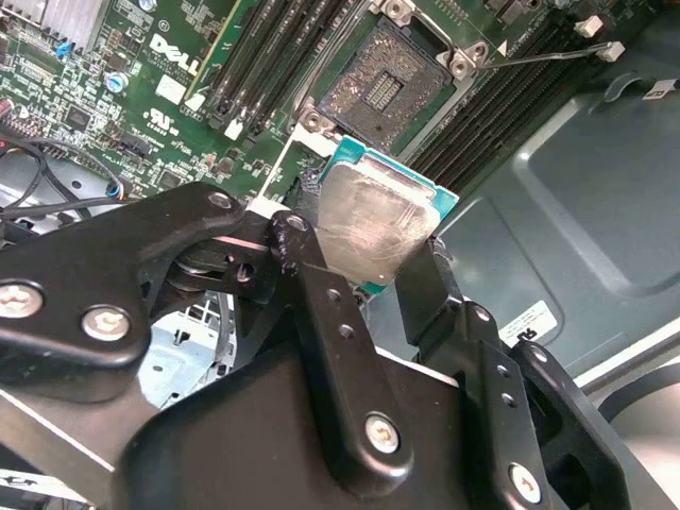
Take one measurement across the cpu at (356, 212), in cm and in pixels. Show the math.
Actual size ≈ 4.0 cm
Edges: (319, 191), (417, 247)
Apparent size = sqrt((417 - 319)^2 + (247 - 191)^2) = 113 px
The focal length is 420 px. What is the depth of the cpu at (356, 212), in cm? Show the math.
Depth = focal length * actual size / apparent size = 420 * 4.0 / 113 = 14.9 cm
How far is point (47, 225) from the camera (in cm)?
28.6
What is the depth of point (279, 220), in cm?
11.2
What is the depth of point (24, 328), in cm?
5.4
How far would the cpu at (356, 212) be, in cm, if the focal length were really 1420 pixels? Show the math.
Depth = focal length * actual size / apparent size = 1420 * 4.0 / 113 = 50.3 cm
